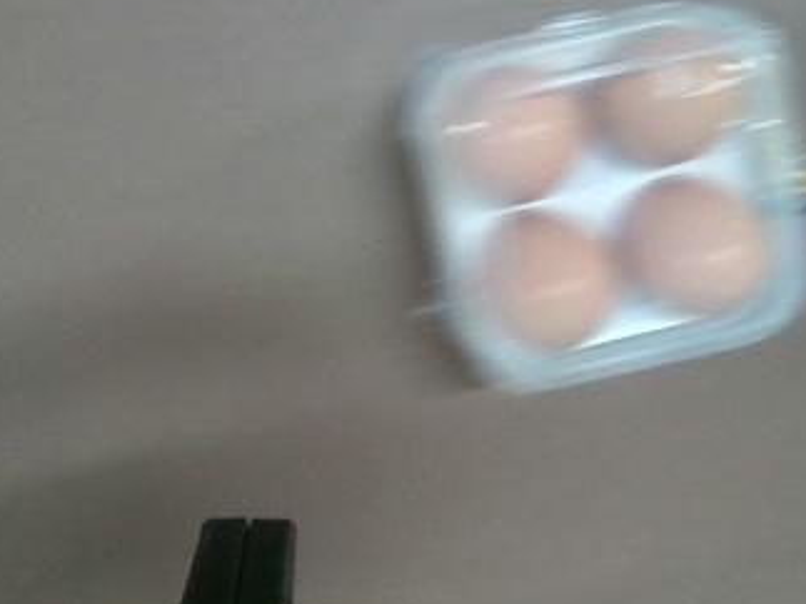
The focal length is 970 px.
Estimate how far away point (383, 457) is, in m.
0.326
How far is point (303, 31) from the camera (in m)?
0.311
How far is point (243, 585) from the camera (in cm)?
13.7
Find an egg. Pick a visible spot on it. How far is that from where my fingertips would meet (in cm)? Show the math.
Where the fingertips would meet: pixel (249, 576), depth ≈ 16.4 cm
Egg: pixel (697, 255), depth ≈ 26.9 cm
Forward = object depth − fingertip depth = 26.9 − 16.4 = 10.5 cm
Right of the fingertips ≈ 11.8 cm
Down from the fingertips ≈ -5.0 cm
Distance = √(forward² + right² + down²) = √(10.5² + 11.8² + (-5.0)²) = 16.6 cm
